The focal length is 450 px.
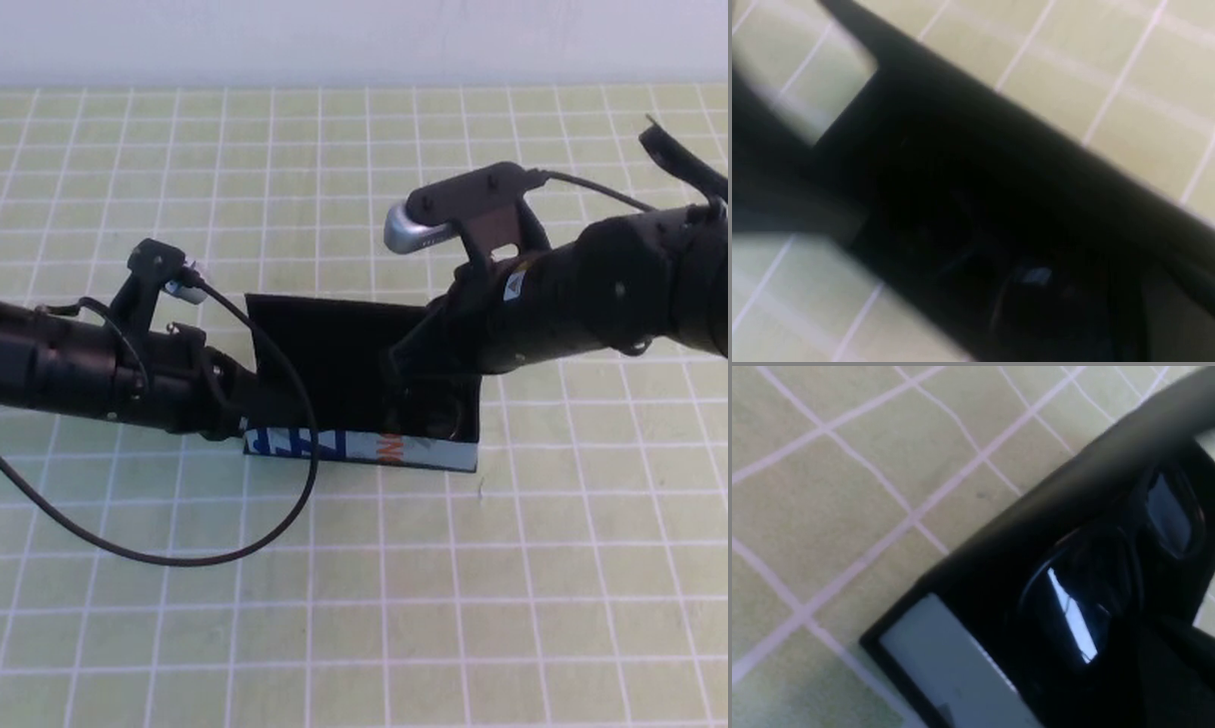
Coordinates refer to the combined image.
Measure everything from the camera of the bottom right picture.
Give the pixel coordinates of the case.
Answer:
[981,550]

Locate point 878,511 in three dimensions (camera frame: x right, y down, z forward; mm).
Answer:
(-28, -13, 140)

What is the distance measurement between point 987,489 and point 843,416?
0.056 m

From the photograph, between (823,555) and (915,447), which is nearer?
(823,555)

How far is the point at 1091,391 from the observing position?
0.248m

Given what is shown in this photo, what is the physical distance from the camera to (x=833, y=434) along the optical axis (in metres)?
0.145

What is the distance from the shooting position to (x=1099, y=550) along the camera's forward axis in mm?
112

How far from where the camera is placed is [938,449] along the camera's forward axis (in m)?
0.165

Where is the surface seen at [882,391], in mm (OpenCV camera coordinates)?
(-32, -58, 164)

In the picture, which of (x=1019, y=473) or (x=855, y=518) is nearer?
(x=855, y=518)

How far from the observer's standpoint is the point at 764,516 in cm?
12.1

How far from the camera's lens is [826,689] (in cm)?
10.9

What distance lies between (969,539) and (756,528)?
6.4 cm

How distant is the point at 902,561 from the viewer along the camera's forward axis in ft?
0.448

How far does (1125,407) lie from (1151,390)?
41 millimetres

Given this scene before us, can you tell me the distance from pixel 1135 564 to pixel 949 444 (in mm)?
85

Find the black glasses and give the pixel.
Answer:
[1076,592]

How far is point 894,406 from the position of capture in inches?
6.45

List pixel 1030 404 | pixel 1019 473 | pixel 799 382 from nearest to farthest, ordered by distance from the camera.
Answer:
pixel 799 382 → pixel 1019 473 → pixel 1030 404
